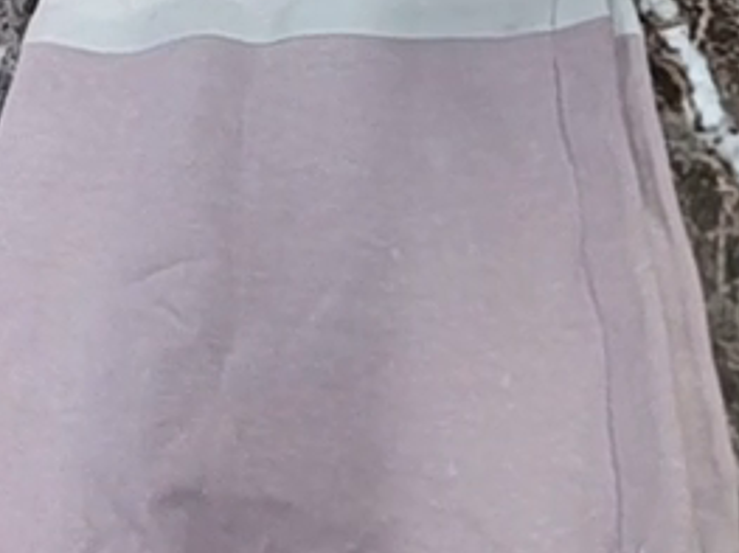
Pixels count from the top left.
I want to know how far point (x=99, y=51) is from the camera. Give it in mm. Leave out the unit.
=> 230
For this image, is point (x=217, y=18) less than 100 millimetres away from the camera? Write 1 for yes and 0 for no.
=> 0
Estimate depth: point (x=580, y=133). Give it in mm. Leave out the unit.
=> 177
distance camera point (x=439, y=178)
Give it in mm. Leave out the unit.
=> 190
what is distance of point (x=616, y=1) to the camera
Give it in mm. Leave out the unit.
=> 187
